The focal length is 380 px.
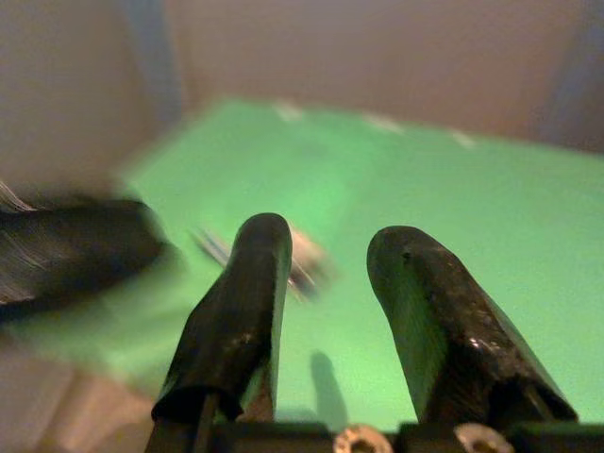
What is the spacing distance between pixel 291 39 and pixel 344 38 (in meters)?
0.118

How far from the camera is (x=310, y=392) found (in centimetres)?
20.9

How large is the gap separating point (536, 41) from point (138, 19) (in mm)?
871

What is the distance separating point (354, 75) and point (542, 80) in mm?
414

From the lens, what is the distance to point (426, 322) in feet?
0.223

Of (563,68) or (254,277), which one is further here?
(563,68)

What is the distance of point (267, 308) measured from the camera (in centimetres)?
6.2

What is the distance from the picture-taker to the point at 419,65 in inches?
33.12

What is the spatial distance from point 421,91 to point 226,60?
455 mm

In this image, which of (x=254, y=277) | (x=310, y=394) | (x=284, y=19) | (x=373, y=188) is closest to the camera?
(x=254, y=277)

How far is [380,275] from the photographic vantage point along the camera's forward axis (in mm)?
94

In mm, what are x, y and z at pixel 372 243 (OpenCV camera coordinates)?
(19, 6, 102)

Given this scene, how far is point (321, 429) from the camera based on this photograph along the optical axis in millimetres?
55

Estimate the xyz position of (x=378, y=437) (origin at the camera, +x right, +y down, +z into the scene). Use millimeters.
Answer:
(11, 31, 54)

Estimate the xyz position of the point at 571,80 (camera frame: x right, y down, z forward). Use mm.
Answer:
(592, -311, 838)

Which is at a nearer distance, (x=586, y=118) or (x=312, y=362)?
(x=312, y=362)

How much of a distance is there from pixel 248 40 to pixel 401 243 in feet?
2.896

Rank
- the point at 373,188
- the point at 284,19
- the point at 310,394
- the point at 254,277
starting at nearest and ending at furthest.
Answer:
1. the point at 254,277
2. the point at 310,394
3. the point at 373,188
4. the point at 284,19

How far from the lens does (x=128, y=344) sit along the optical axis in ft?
0.749

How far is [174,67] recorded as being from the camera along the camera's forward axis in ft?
2.980

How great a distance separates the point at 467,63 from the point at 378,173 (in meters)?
0.577

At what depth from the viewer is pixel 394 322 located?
0.283 feet
